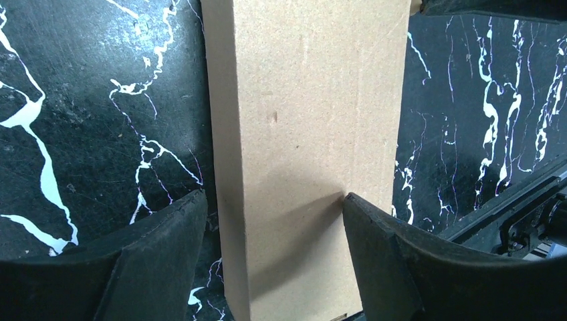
In the direction the gripper is pointing, how far off is the cardboard seen at <305, 56>? Use centimetres.
approximately 2.9 centimeters
Please report the left/right offset of the cardboard seen at <305, 56> from the gripper. Use centimetres.
1.4 centimeters right
